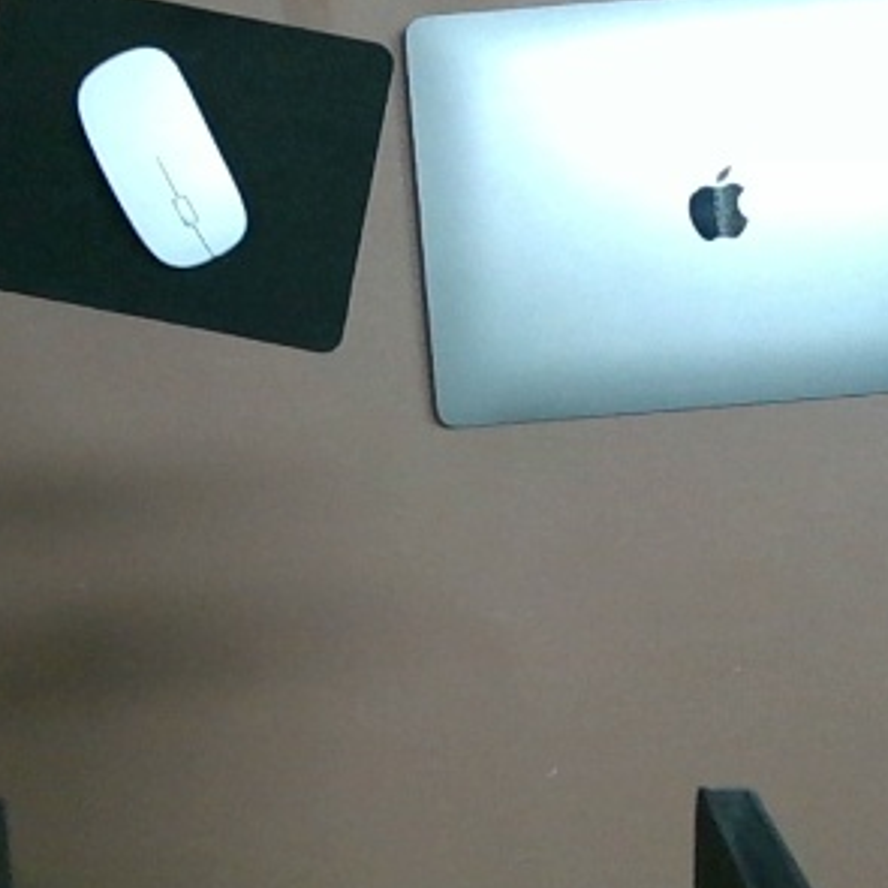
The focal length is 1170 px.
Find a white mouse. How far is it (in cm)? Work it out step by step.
Position in the image: (152, 139)
Opposite edges: (110, 58), (210, 257)
Apparent size = √((210 - 110)² + (257 - 58)²) = 223 px
Actual size ≈ 11.1 cm
Distance = focal length · actual size / apparent size = 1170 · 11.1 / 223 = 58.2 cm
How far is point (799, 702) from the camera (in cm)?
63.6
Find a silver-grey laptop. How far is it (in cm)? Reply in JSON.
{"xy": [705, 200], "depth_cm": 59.6}
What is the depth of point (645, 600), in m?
0.630
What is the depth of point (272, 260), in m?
0.608
